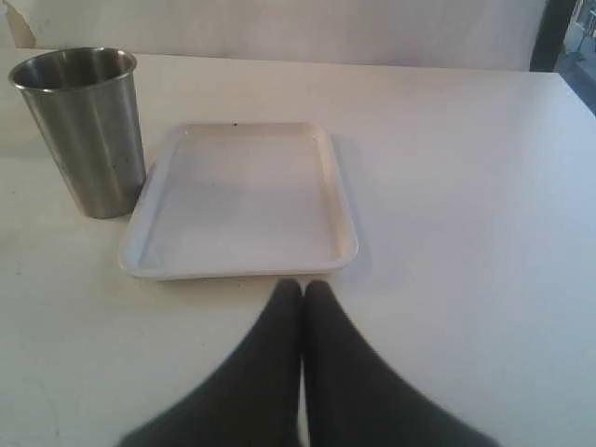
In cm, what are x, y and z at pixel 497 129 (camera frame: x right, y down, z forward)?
(23.7, -8.7, 54.6)

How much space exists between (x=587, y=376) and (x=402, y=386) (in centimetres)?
27.5

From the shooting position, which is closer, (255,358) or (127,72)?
(255,358)

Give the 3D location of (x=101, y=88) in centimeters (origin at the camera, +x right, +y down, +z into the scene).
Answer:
(-13.5, -7.9, 31.9)

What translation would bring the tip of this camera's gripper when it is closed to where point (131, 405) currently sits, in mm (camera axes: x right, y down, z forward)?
(-96, 81, 144)

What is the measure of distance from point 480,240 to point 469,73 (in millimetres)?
401

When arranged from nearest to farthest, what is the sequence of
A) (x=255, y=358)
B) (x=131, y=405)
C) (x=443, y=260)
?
(x=255, y=358) < (x=131, y=405) < (x=443, y=260)

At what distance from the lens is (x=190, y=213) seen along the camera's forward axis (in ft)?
1.337

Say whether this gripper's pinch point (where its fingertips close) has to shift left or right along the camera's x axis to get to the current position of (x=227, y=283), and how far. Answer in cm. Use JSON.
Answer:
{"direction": "left", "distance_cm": 5.3}

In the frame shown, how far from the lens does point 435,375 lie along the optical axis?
0.282 meters

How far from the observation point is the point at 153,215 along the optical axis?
40.2 centimetres

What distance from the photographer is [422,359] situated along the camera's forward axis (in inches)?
11.42

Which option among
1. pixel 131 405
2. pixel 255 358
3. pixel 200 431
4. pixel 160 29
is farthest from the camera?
pixel 160 29

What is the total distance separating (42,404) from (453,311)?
0.864ft

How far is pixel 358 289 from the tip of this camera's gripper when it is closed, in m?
0.223

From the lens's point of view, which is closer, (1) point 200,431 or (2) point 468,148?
(1) point 200,431

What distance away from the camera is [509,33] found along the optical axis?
67.3 centimetres

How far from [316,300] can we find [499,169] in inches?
16.77

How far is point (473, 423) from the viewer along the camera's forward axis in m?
0.258

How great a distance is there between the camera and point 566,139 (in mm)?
528

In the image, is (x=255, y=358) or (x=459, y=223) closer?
(x=255, y=358)

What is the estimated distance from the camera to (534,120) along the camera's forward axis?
0.565 m

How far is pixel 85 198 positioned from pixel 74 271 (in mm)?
66

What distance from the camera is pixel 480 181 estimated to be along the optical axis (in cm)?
45.7

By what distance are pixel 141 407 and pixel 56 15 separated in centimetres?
68.2

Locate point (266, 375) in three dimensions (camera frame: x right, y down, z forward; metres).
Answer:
(-0.005, 0.028, 0.074)

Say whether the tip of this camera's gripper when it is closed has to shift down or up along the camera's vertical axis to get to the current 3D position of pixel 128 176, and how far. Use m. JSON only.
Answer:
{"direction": "up", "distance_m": 0.056}
